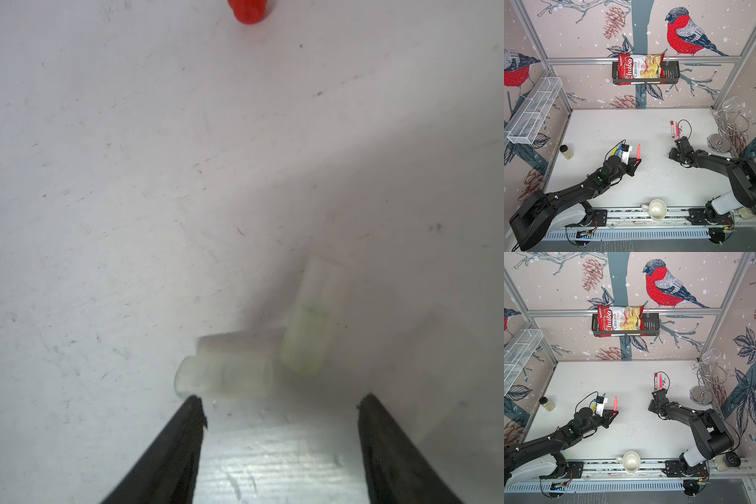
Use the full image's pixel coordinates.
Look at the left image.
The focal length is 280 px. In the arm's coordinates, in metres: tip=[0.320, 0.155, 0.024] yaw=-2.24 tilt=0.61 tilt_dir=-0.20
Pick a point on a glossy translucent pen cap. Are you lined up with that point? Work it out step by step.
Glossy translucent pen cap: at (238, 375)
Where the gripper would land, going straight down: (291, 391)
Gap right in the image ≈ -0.022 m
Gap up in the image ≈ 0.004 m
Image right, in the arm's axes = (cos(yaw), sin(yaw)) = (cos(-2.24), sin(-2.24)) = (-0.620, -0.784)
Image up, in the arm's axes = (-sin(yaw), cos(yaw)) = (0.784, -0.620)
Move = gap right · image right + gap up · image up = -0.022 · (-0.620, -0.784) + 0.004 · (0.784, -0.620) = (0.017, 0.015) m
New position = tip + move = (0.320, 0.155) + (0.017, 0.015) = (0.337, 0.170) m
Length of the move = √(0.017² + 0.015²) = 0.023 m
Lined up (within 0.02 m)? 0.023 ≥ 0.02, so no
